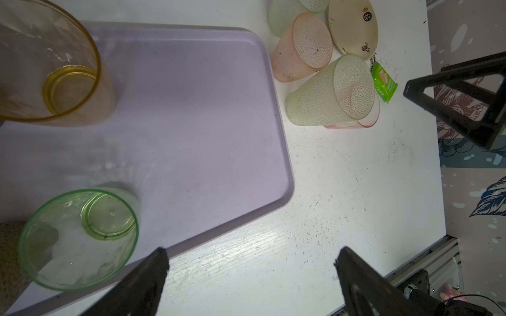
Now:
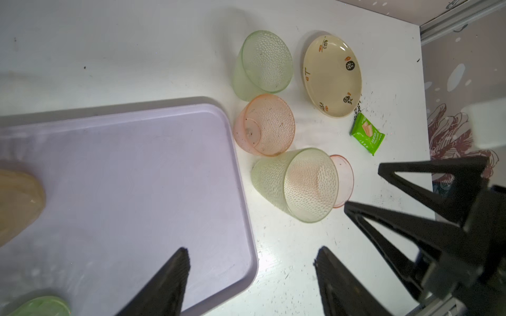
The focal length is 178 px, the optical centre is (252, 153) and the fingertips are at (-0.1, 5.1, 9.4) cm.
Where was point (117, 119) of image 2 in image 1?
[173, 34]
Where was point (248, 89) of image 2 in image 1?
[287, 12]
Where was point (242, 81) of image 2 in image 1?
[282, 4]
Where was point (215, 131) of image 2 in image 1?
[254, 60]
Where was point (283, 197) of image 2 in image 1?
[333, 97]
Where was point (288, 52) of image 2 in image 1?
out of view
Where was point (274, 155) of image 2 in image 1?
[317, 69]
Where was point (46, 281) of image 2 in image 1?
[118, 175]
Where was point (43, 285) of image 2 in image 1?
[116, 178]
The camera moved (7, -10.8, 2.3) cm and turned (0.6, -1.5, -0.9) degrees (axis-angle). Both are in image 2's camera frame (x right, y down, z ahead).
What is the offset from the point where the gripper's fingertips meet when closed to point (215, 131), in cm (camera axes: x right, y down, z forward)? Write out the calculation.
Same point in image 1: (254, 60)
Lens distortion: small, but non-square pixels can throw off triangulation
Depth by eye ≈ 27.0 cm
Right of the camera ≈ -5.6 cm
Down from the camera ≈ -3.1 cm
Offset = (right, down, depth) − fingertips = (-5.6, -3.1, 27.0) − (-0.1, 5.1, 9.4) = (-5.5, -8.2, 17.6) cm
If I closed now, would that point be between the fingertips? no
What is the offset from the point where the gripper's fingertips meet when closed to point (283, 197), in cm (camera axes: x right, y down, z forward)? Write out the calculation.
Same point in image 1: (333, 97)
Lens distortion: small
Corrected for the turn = (333, 97) rotated by (-0.6, 1.5, 0.9) degrees = (339, 100)
Parallax in y = 100 − 197 = -97 px
Pixels from centre = 100 − 153 = -53 px
Depth = (focal length × move down − pixels from centre × move ahead) ÷ parallax = (178 × (-10.8) − (-53) × 2.3) ÷ (-97) = (-1922.4 − (-121.9)) ÷ (-97) = -1800.5 ÷ (-97) = 18.6 cm
Right of the camera ≈ 3.3 cm
Down from the camera ≈ 4.3 cm
Offset = (right, down, depth) − fingertips = (3.3, 4.3, 18.6) − (-0.1, 5.1, 9.4) = (3.4, -0.8, 9.2) cm
If I closed now, would that point be between the fingertips? no
